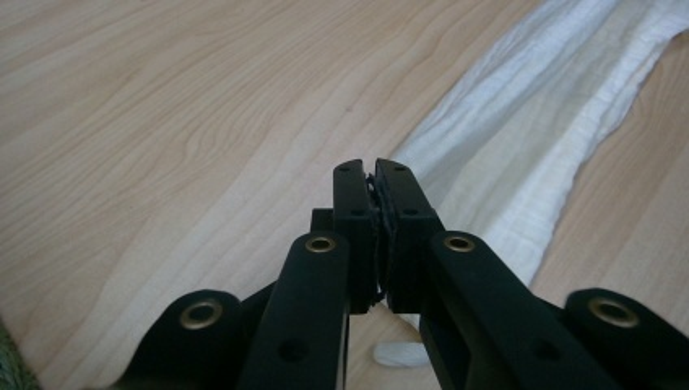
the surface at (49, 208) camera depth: 17.6cm
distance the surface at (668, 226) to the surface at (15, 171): 33.5cm
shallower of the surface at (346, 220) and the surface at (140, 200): the surface at (346, 220)
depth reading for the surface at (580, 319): 5.7cm
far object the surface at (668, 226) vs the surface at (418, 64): the surface at (418, 64)
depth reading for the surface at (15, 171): 18.7cm
